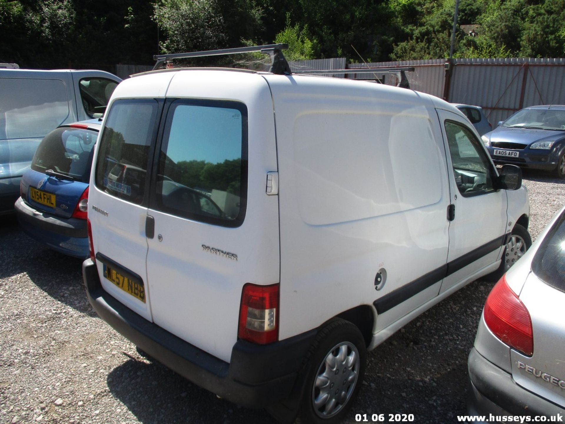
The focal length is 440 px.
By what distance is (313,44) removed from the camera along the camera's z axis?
3425 centimetres

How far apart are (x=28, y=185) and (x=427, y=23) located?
141ft

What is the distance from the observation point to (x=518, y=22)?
35188mm

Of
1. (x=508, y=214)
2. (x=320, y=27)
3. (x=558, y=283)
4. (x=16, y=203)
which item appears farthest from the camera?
(x=320, y=27)

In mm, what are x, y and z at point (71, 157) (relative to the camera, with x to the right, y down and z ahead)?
(-2129, -554, 4430)

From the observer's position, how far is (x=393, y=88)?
9.08 ft

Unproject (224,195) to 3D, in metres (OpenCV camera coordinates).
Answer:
(-0.27, -0.08, 2.09)

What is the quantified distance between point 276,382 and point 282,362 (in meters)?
0.09

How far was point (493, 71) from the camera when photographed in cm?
1498

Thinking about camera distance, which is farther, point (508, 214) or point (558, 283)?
point (508, 214)

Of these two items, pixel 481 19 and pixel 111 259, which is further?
pixel 481 19

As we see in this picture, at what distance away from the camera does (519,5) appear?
36.5 meters

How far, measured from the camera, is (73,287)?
13.7ft

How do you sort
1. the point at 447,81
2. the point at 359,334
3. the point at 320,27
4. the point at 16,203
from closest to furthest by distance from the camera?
1. the point at 359,334
2. the point at 16,203
3. the point at 447,81
4. the point at 320,27

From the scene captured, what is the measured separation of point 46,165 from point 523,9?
42.3 meters

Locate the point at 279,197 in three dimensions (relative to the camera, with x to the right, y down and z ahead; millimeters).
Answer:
(-13, -66, 1995)

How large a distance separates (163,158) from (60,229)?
91.9 inches

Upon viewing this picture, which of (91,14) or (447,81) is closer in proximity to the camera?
(447,81)

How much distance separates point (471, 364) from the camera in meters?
2.18

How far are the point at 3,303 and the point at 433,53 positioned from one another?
38962 millimetres

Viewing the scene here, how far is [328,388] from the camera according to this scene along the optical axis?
7.79 ft

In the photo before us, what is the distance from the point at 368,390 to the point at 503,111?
14.9 metres

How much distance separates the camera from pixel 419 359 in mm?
3166
